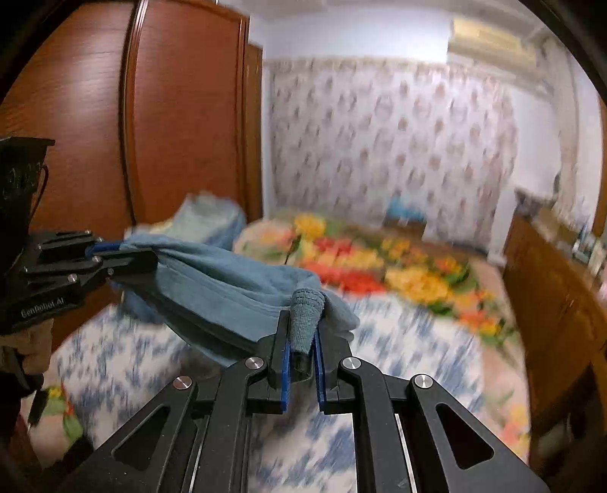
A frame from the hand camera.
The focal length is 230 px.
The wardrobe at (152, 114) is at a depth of 27.1 inches.
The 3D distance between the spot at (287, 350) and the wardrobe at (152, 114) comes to 40.4 inches.
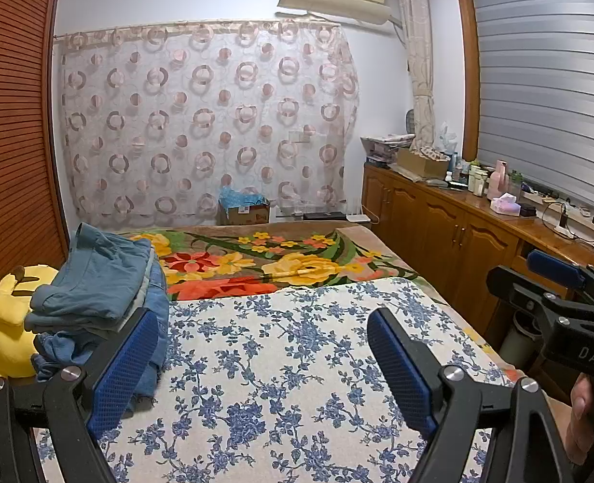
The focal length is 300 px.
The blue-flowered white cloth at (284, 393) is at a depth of 13.6 inches.
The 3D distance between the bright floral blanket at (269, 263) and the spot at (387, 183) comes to 48.7 inches.
